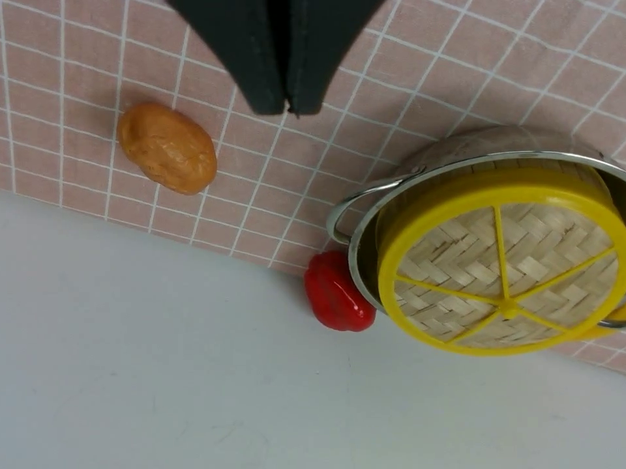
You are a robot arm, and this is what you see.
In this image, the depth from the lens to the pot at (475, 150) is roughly 47.1 centimetres.
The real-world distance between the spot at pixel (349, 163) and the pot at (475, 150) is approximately 13.1 centimetres.
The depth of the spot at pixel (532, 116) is 50.8 centimetres.
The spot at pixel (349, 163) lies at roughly 56.3 centimetres from the camera.
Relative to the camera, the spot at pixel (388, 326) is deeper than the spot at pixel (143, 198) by 11.4 centimetres.
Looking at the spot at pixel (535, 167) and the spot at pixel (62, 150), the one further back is the spot at pixel (62, 150).
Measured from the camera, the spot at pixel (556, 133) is 50.3 centimetres away.
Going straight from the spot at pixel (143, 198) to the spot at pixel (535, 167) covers 38.5 centimetres.
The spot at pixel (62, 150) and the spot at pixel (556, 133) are 45.5 centimetres apart.
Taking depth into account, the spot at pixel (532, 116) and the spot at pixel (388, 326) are 32.7 centimetres apart.
